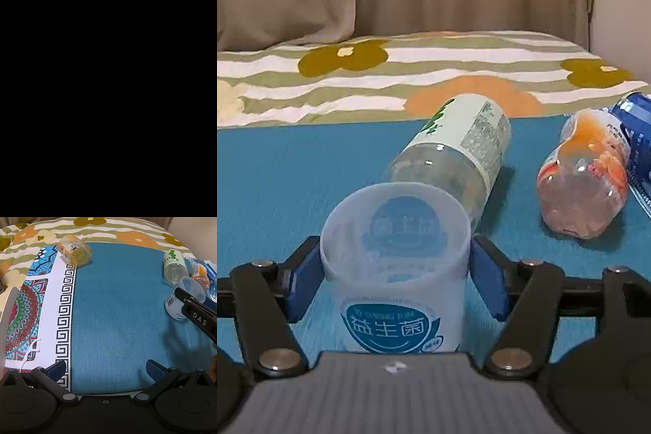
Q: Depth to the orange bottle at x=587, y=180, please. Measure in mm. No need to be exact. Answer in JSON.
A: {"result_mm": 220}
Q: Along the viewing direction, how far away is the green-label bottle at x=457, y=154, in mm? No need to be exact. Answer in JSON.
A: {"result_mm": 222}
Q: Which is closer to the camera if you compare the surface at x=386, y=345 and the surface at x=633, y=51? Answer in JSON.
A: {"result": "surface at x=386, y=345"}
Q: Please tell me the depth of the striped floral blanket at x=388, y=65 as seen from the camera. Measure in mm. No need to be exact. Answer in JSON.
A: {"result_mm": 967}
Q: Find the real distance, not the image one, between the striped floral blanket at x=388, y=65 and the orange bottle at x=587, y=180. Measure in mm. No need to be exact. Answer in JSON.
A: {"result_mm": 861}
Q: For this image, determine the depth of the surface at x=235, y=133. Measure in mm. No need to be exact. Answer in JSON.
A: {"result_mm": 374}
